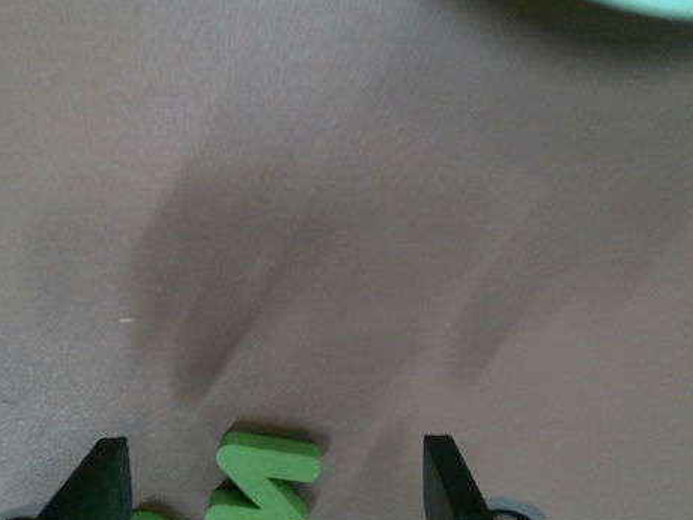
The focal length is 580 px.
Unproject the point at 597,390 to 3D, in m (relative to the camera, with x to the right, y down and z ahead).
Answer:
(0.081, 0.042, 0.193)

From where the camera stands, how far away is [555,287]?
0.603ft

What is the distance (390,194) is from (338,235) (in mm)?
19

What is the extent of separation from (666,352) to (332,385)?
0.355 feet

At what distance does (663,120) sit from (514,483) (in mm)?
123

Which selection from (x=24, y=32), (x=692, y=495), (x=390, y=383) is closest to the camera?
(x=24, y=32)

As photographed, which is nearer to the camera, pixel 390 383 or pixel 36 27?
pixel 36 27

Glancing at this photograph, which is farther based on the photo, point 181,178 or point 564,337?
point 564,337

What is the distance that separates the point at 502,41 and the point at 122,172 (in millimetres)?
114

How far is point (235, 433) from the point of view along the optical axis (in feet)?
0.595

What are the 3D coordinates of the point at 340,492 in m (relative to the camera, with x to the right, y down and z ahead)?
(-0.002, 0.075, 0.191)

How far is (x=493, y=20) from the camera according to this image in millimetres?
163

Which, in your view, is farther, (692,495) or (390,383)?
(692,495)

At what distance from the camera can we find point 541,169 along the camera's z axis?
17.5 centimetres

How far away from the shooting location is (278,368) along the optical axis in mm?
179

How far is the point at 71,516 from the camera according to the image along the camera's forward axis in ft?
0.376

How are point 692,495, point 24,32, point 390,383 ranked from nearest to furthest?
1. point 24,32
2. point 390,383
3. point 692,495

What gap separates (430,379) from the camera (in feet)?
0.609

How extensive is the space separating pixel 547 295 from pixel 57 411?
0.508 ft

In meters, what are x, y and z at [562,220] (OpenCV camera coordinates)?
(0.065, -0.012, 0.179)

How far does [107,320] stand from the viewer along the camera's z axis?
0.170 metres

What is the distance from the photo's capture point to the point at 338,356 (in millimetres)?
181

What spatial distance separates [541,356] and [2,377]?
16.6 cm
